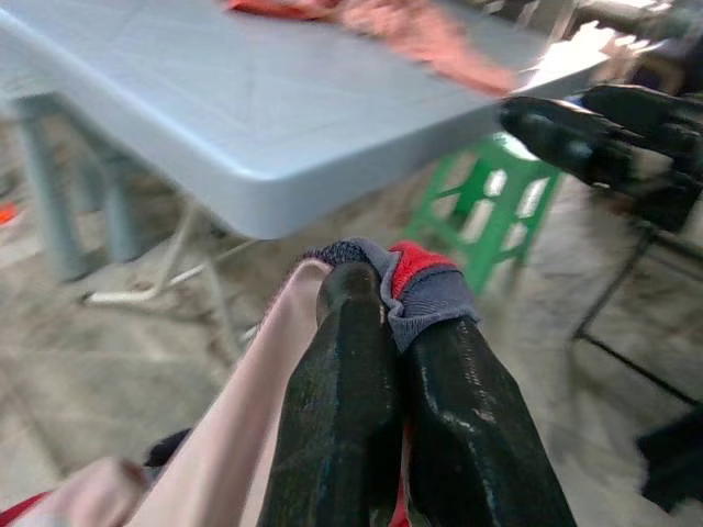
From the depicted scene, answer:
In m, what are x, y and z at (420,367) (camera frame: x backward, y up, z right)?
(-0.065, -0.015, 0.009)

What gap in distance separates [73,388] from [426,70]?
33.50 inches

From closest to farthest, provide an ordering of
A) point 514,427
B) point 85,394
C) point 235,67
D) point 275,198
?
1. point 514,427
2. point 275,198
3. point 235,67
4. point 85,394

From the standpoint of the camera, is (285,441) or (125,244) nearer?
(285,441)

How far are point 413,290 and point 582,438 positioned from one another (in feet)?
3.534

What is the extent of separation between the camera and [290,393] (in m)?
0.064

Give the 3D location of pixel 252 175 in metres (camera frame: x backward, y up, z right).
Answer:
(-0.255, 0.050, -0.060)

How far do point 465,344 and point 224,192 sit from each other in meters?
0.234

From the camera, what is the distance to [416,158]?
1.078ft

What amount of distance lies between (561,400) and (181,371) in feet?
2.781

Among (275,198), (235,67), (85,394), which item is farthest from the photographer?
(85,394)

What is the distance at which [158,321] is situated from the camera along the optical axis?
980 millimetres

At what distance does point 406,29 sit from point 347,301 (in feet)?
1.697

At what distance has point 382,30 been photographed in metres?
0.499

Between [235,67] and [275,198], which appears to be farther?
[235,67]

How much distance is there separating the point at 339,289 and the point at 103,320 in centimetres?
103.6

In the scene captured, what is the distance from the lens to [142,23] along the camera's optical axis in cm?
41.1

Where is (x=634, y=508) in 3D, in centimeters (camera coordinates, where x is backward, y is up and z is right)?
(-87.2, -48.4, 54.3)

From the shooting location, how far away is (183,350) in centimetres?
94.2

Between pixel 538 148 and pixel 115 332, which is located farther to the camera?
pixel 115 332

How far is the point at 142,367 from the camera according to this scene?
35.29 inches

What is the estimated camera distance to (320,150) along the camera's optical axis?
0.280m

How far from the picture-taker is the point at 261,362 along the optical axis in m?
0.105
